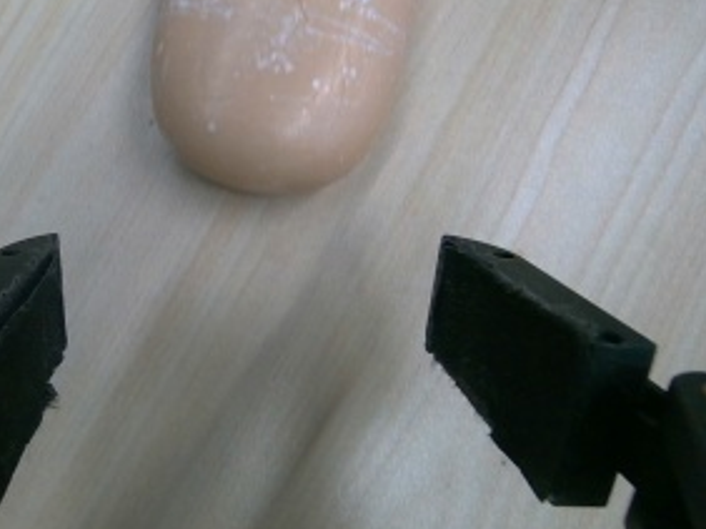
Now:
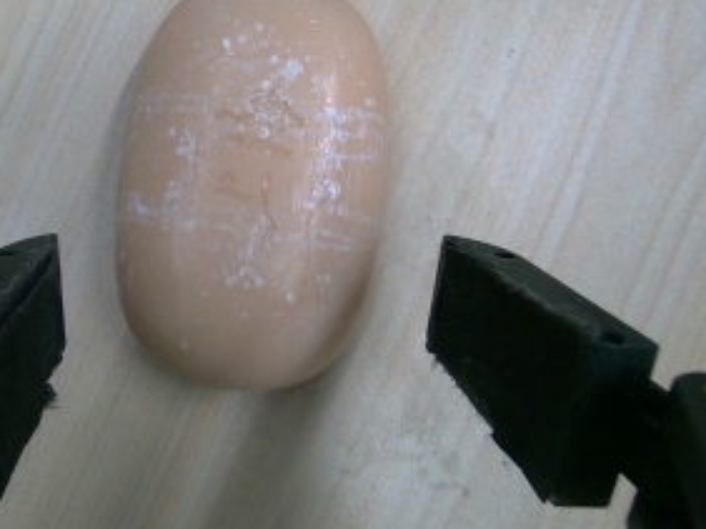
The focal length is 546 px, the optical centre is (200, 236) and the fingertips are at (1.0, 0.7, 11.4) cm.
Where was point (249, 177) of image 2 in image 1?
out of view
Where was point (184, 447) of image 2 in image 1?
[197, 266]
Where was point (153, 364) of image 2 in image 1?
[179, 167]
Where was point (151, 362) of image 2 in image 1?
[177, 164]
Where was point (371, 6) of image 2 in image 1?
out of view
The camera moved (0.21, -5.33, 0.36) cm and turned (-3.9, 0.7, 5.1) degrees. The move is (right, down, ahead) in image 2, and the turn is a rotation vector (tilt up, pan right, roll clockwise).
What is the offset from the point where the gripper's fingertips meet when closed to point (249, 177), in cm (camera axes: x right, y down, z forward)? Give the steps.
Match in image 1: out of view, so can't triangulate
Depth ≈ 10.8 cm
Right of the camera = (x − centre x) × depth / focal length = (249 − 200) × 10.8 / 546 = 1.0 cm
Down from the camera = (y − centre y) × depth / focal length = (177 − 236) × 10.8 / 546 = -1.2 cm
From the fingertips = (right, down, depth) − fingertips = (1.0, -1.2, 10.8) − (1.0, 0.7, 11.4) = (0.0, -1.9, -0.6) cm
Between the fingers? no
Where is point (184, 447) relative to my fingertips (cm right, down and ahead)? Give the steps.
Match in image 1: (197, 266)
Lens distortion: small
With the camera's turn undone = (197, 266) rotated by (3.9, -0.7, -5.1) degrees = (191, 229)
Disparity in y = 229 − 447 = -218 px
Pixels from centre = 229 − 236 = -7 px
Depth = (focal length × move down − pixels from centre × move ahead) / disparity = (546 × (-5.33) − (-7) × 0.36) / (-218) = (-2910.18 − (-2.52)) / (-218) = -2907.66 / (-218) = 13.3 cm
Right of the camera = (x − centre x) × depth / focal length = (184 − 200) × 13.3 / 546 = -0.4 cm
Down from the camera = (y − centre y) × depth / focal length = (447 − 236) × 13.3 / 546 = 5.1 cm
From the fingertips = (right, down, depth) − fingertips = (-0.4, 5.1, 13.3) − (1.0, 0.7, 11.4) = (-1.4, 4.4, 1.9) cm
Between the fingers? no
